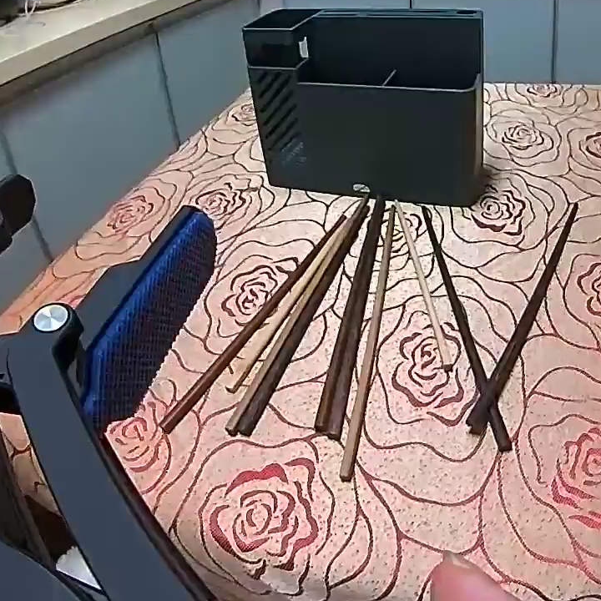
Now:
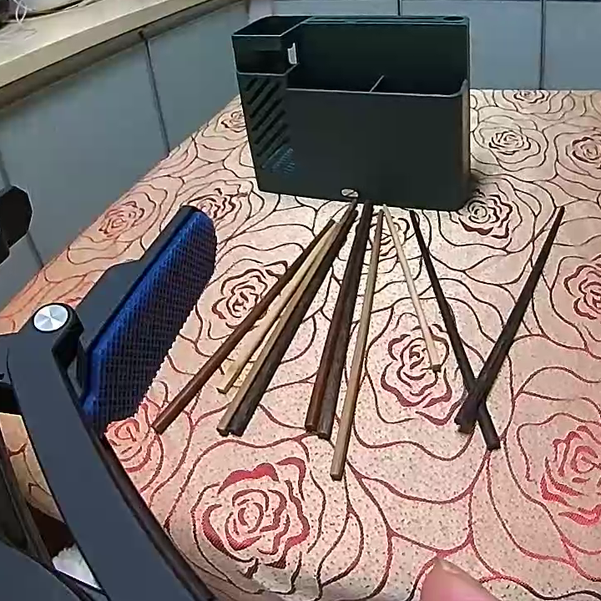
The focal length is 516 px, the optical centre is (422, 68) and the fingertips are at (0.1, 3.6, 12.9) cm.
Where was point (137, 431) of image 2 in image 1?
[144, 429]
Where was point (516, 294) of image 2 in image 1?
[529, 292]
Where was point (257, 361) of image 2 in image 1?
[266, 359]
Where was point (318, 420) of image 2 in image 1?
[328, 420]
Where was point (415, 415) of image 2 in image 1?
[426, 415]
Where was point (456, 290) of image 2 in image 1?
[468, 288]
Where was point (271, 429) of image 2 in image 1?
[280, 429]
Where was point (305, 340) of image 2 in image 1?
[315, 338]
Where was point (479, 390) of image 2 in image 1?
[491, 390]
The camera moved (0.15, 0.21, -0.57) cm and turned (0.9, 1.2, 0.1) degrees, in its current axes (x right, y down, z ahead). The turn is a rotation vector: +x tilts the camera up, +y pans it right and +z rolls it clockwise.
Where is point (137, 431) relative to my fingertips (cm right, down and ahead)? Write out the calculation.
Match in image 1: (144, 429)
Lens distortion: noticeable, but triangulation still works here
Without the rotation = (144, 429) rotated by (-0.9, -1.2, -0.1) degrees = (127, 446)
Shift in y = 446 - 431 = 15 px
Pixels from centre = 446 - 68 = 378 px
Depth = (focal length * move down - pixels from centre * move ahead) / shift = (516 * 0.21 - 378 * (-0.57)) / 15 = (108.36 - (-215.46)) / 15 = 323.82 / 15 = 21.6 cm
Right of the camera ≈ -17.2 cm
Down from the camera ≈ 21.9 cm
From the fingertips = (right, down, depth) - fingertips = (-17.2, 21.9, 21.6) - (0.1, 3.6, 12.9) = (-17.3, 18.3, 8.7) cm
Would the fingertips close on that exact spot? no
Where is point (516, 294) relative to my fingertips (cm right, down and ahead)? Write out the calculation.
Match in image 1: (529, 292)
Lens distortion: too large to triangulate
Estimated depth ≈ 34.5 cm
Right of the camera ≈ 6.8 cm
Down from the camera ≈ 16.4 cm
From the fingertips = (right, down, depth) - fingertips = (6.8, 16.4, 34.5) - (0.1, 3.6, 12.9) = (6.7, 12.8, 21.6) cm
Would the fingertips close on that exact spot? no
